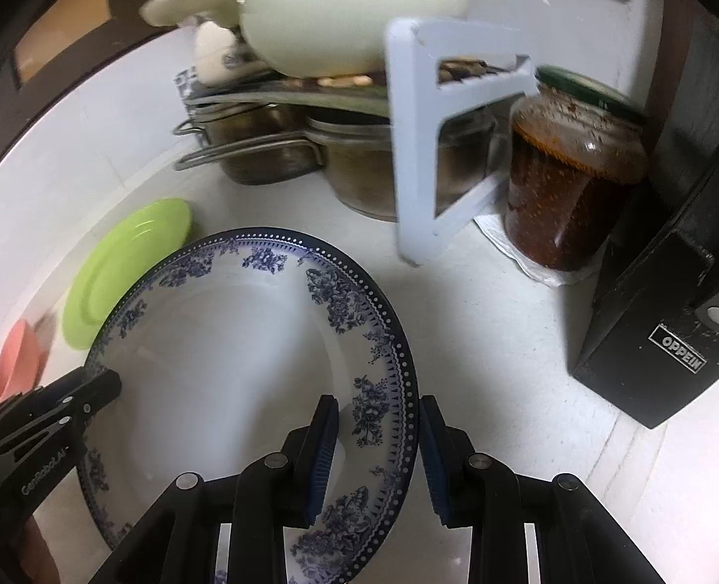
Question: Please report the distance between the lens and the surface at (x=432, y=81).
Answer: The camera is 109 millimetres from the surface at (x=432, y=81).

Question: Which has the larger depth value, the surface at (x=618, y=367) or the surface at (x=301, y=493)?
Answer: My answer is the surface at (x=618, y=367).

Question: Determine whether the surface at (x=391, y=394) is located at a distance greater than 70 millimetres from the camera.
Answer: yes

Question: How far is the surface at (x=618, y=367) to the surface at (x=378, y=541)?
Answer: About 148 millimetres, straight-line.

Question: Compute the depth of the surface at (x=255, y=502) in camera coordinates.
Answer: It's roughly 55 millimetres from the lens.

Question: Please tell me whether the surface at (x=378, y=541) or the surface at (x=197, y=442) is farther from the camera.
Answer: The surface at (x=197, y=442).

